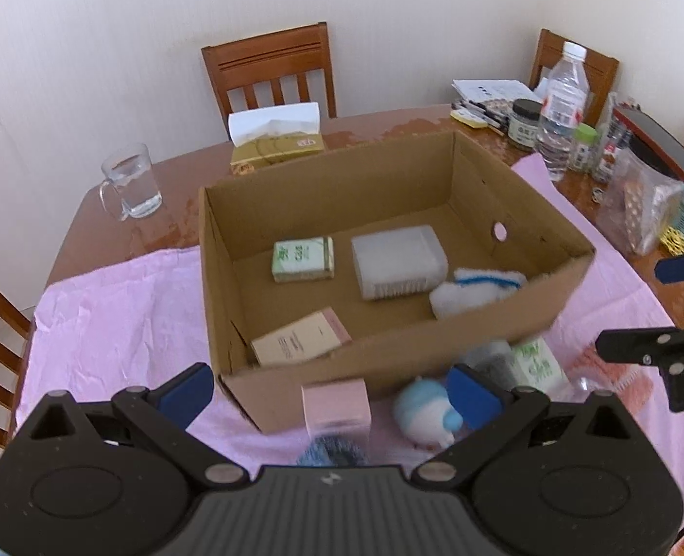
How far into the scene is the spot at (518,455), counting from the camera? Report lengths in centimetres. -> approximately 6 centimetres
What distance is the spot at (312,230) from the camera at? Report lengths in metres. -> approximately 0.40 metres
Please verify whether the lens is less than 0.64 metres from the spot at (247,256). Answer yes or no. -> yes
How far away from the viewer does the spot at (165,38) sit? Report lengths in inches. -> approximately 32 inches
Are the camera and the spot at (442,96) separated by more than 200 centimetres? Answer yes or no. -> no
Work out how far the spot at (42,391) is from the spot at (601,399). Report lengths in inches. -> approximately 18 inches
